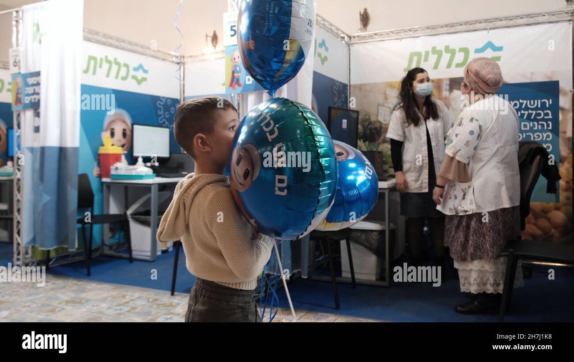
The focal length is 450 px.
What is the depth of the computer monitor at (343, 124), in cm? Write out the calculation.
Edge pixels: (355, 110), (355, 148)
Real size ≈ 30.2 cm
Apparent size = 148 - 110 = 38 px
Distance from the camera = focal length * real size / apparent size = 450 * 30.2 / 38 = 357.6 cm
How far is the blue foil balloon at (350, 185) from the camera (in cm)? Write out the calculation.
Edge pixels: (345, 142), (327, 231)
Real size ≈ 24.0 cm
Apparent size = sqrt((345 - 327)^2 + (231 - 142)^2) = 91 px
Distance from the camera = focal length * real size / apparent size = 450 * 24.0 / 91 = 118.7 cm
